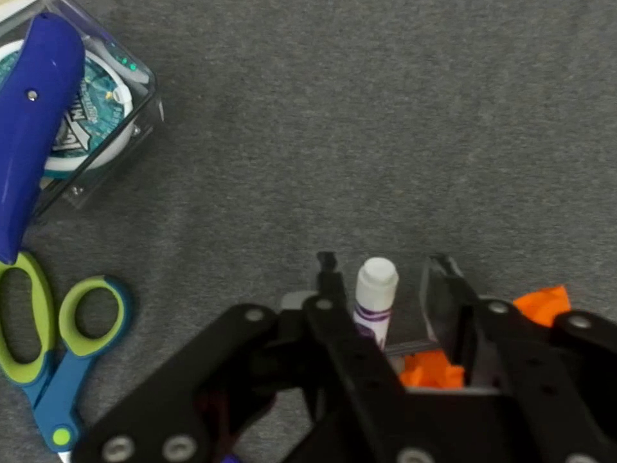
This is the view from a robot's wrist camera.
I'd like the distance from the camera to the marker at 376,292. Answer: 17.9 cm
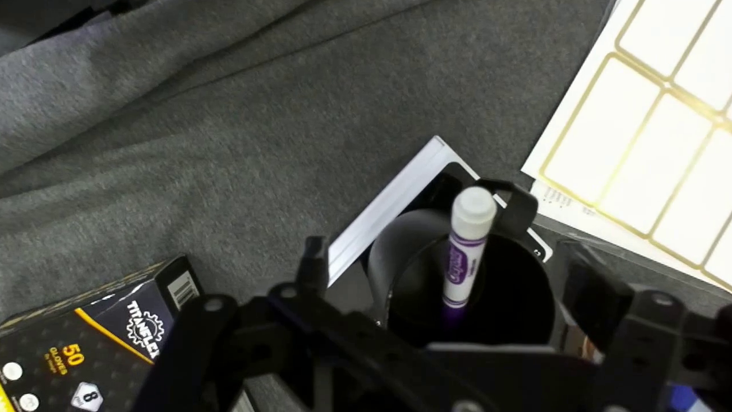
I'd like the distance from the camera to the marker at 465,257. Answer: 18.3 cm
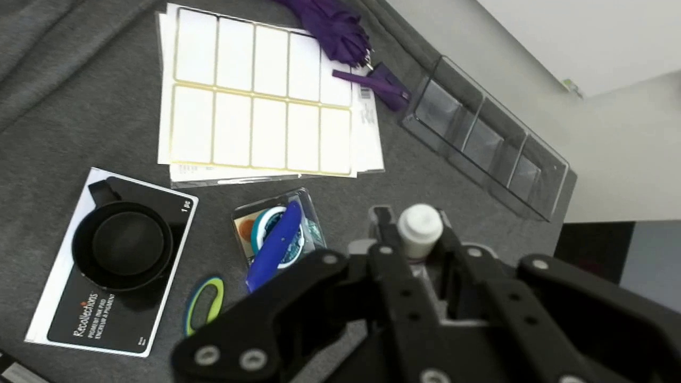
I'd like the distance from the camera to the black cup at 128,244. Answer: 45.9 cm
